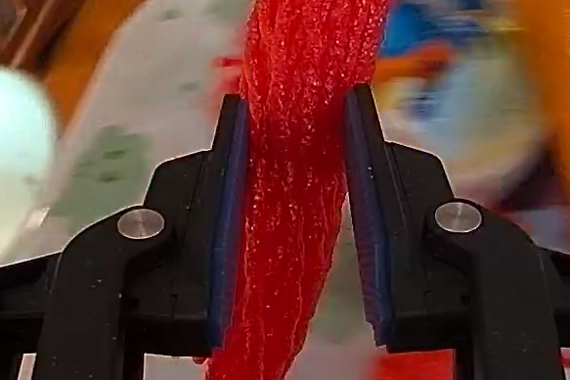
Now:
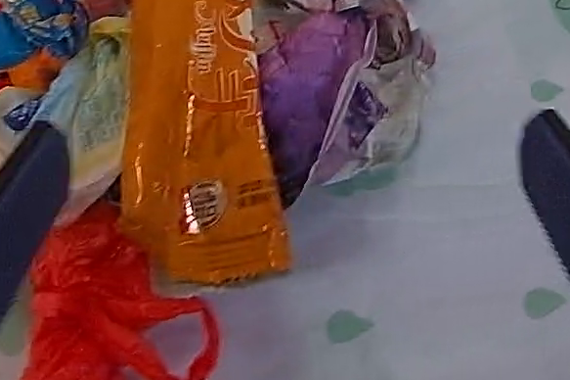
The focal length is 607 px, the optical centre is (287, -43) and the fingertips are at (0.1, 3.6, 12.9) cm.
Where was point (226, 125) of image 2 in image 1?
out of view
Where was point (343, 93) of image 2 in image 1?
out of view
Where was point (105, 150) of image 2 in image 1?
[509, 141]
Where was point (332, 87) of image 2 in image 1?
out of view
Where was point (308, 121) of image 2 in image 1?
out of view
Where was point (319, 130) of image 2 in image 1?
out of view
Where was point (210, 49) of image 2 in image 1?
out of view
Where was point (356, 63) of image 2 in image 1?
out of view
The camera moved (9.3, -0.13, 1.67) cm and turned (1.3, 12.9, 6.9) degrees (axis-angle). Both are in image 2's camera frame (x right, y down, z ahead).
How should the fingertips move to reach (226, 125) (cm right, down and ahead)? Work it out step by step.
Match in image 1: out of view, so can't triangulate
Depth by eye ≈ 17.3 cm
Right of the camera = (x − centre x) × depth / focal length = (226 − 287) × 17.3 / 607 = -1.7 cm
Down from the camera = (y − centre y) × depth / focal length = (125 − (-43)) × 17.3 / 607 = 4.8 cm
From the fingertips = (right, down, depth) − fingertips = (-1.7, 4.8, 17.3) − (0.1, 3.6, 12.9) = (-1.8, 1.2, 4.4) cm
Between the fingers? no
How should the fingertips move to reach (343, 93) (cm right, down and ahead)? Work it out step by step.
Match in image 1: out of view, so can't triangulate
Depth by eye ≈ 17.6 cm
Right of the camera = (x − centre x) × depth / focal length = (343 − 287) × 17.6 / 607 = 1.6 cm
Down from the camera = (y − centre y) × depth / focal length = (93 − (-43)) × 17.6 / 607 = 3.9 cm
From the fingertips = (right, down, depth) − fingertips = (1.6, 3.9, 17.6) − (0.1, 3.6, 12.9) = (1.5, 0.3, 4.7) cm
Between the fingers? no
